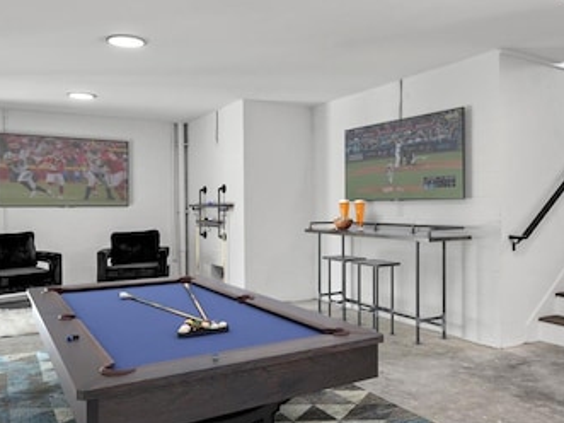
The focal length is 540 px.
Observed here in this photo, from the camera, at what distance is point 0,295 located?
18.1ft

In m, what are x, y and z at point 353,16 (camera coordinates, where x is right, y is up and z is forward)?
(0.46, 1.25, 3.43)

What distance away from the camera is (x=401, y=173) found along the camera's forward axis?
16.7 feet

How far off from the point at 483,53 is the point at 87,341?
3.74m

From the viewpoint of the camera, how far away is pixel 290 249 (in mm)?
6364

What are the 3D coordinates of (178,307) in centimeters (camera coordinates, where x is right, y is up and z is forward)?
(-56, -51, 287)

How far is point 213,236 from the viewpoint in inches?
275

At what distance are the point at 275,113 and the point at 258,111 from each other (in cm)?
22

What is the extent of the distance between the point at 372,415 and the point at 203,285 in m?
1.32

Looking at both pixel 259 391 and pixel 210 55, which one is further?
pixel 210 55

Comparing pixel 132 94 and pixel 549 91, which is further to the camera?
pixel 132 94

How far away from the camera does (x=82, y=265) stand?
700 centimetres

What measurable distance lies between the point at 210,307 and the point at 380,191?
9.55 ft

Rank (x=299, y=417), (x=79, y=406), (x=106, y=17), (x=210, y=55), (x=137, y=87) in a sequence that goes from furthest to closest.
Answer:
(x=137, y=87)
(x=210, y=55)
(x=106, y=17)
(x=299, y=417)
(x=79, y=406)

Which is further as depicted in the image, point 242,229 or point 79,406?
point 242,229

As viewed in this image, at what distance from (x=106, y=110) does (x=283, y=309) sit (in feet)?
15.8

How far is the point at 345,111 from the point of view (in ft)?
19.7

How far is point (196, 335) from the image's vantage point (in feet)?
7.50

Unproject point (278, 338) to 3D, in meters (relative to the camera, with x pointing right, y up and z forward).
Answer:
(-0.01, -0.52, 2.22)

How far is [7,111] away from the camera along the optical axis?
6529mm

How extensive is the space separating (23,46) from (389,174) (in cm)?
335

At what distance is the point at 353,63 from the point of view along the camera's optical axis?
4.61 metres

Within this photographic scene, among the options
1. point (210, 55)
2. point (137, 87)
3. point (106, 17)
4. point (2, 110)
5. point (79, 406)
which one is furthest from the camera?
point (2, 110)
